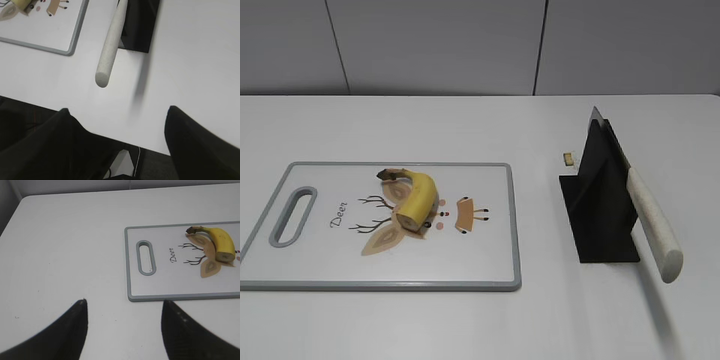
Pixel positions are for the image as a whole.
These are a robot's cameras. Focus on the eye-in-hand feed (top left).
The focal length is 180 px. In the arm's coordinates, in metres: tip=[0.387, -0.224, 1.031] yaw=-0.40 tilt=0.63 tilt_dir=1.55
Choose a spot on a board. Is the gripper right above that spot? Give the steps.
Board: at (71, 37)
Going straight down, the gripper lands at: (149, 114)
Gap right in the image ≈ -0.164 m
Gap up in the image ≈ 0.167 m
Image right, in the arm's axes = (cos(yaw), sin(yaw)) = (cos(-0.40), sin(-0.40)) = (0.921, -0.389)
Image up, in the arm's axes = (-sin(yaw), cos(yaw)) = (0.389, 0.921)
Move = gap right × image right + gap up × image up = -0.164 × (0.921, -0.389) + 0.167 × (0.389, 0.921) = (-0.086, 0.218) m
New position = tip + move = (0.387, -0.224) + (-0.086, 0.218) = (0.301, -0.006) m
Length of the move = √((-0.086)² + 0.218²) = 0.234 m
Lined up (within 0.02 m)? 0.234 ≥ 0.02, so no
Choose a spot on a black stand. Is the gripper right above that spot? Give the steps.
Black stand: at (140, 26)
Going straight down, the gripper lands at: (149, 114)
Gap right in the image ≈ -0.012 m
Gap up in the image ≈ 0.180 m
Image right, in the arm's axes = (cos(yaw), sin(yaw)) = (cos(-0.40), sin(-0.40)) = (0.921, -0.389)
Image up, in the arm's axes = (-sin(yaw), cos(yaw)) = (0.389, 0.921)
Move = gap right × image right + gap up × image up = -0.012 × (0.921, -0.389) + 0.180 × (0.389, 0.921) = (0.059, 0.170) m
New position = tip + move = (0.387, -0.224) + (0.059, 0.170) = (0.446, -0.054) m
Length of the move = √(0.059² + 0.170²) = 0.180 m
Lined up (within 0.02 m)? 0.180 ≥ 0.02, so no
